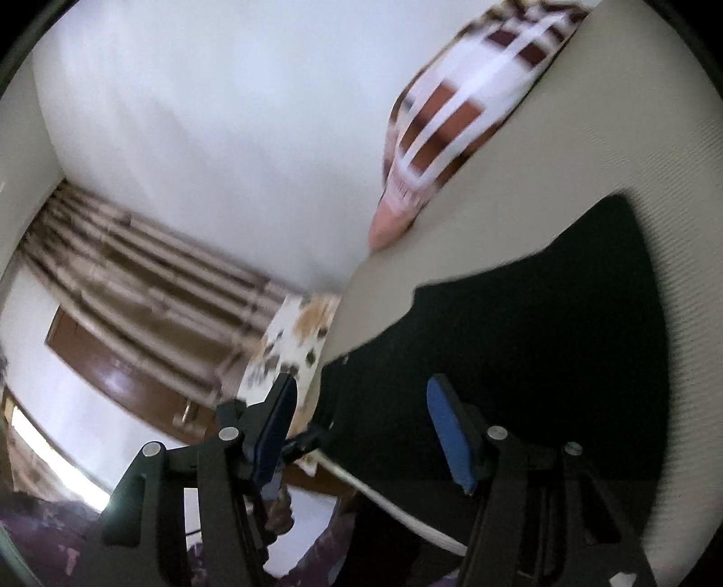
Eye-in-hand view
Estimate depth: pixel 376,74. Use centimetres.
46 cm
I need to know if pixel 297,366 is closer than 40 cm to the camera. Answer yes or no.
No
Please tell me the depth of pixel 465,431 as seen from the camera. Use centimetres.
8 cm
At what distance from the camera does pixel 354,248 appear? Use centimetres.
102 cm
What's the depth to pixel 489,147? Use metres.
0.34 m
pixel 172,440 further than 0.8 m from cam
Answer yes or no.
Yes
